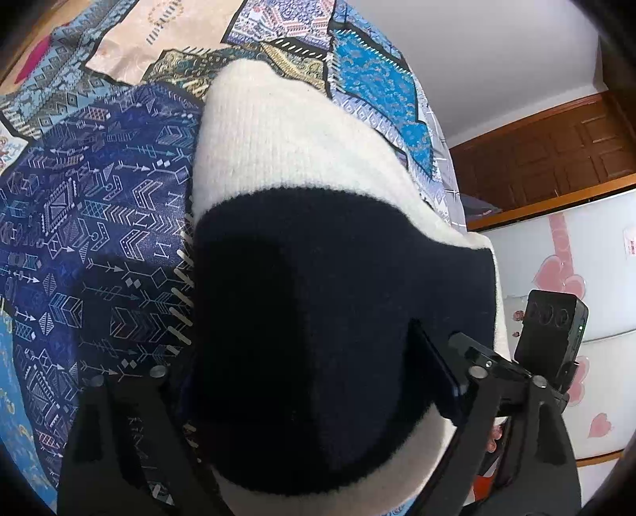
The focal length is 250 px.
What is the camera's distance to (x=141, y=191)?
0.328ft

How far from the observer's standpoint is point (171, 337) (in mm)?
103

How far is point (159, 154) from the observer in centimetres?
10.7

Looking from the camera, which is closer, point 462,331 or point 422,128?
point 462,331

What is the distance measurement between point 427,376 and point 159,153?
0.173 metres

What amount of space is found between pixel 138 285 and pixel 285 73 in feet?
0.897

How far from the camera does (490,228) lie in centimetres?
112.9

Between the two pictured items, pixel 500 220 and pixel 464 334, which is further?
pixel 500 220

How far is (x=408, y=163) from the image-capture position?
0.283 metres

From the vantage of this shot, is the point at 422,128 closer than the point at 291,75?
No

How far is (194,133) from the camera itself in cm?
11.9

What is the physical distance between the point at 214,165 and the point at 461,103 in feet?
6.965

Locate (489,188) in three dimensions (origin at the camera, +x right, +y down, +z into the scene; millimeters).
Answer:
(1408, -558, 1599)

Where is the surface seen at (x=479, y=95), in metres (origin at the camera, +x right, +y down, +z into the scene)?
(1.232, -1.237, 1.264)

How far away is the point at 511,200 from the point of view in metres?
1.445

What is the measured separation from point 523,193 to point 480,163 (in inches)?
18.71

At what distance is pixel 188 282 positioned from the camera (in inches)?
4.50
